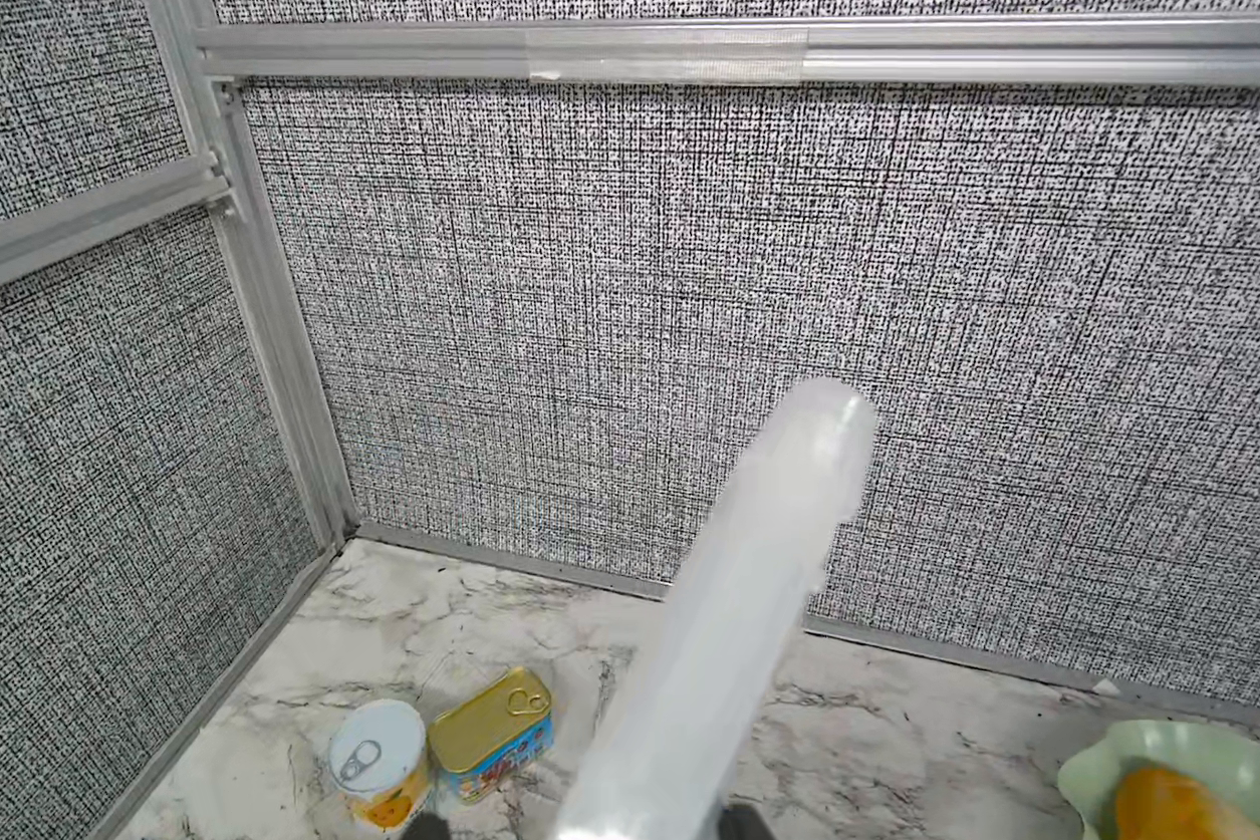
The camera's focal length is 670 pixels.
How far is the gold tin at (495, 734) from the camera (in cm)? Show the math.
True size ~ 6.3 cm
Opposite edges: (469, 699), (518, 765)
Apparent size = sqrt((518 - 469)**2 + (765 - 699)**2) = 82 px
Depth = focal length * true size / apparent size = 670 * 6.3 / 82 = 51.5 cm
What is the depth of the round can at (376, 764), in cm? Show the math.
True size ~ 7.4 cm
Opposite edges: (329, 769), (426, 760)
Apparent size = sqrt((426 - 329)**2 + (769 - 760)**2) = 97 px
Depth = focal length * true size / apparent size = 670 * 7.4 / 97 = 51.1 cm
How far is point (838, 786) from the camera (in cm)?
54.5
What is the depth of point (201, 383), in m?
0.633
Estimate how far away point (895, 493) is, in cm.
59.5
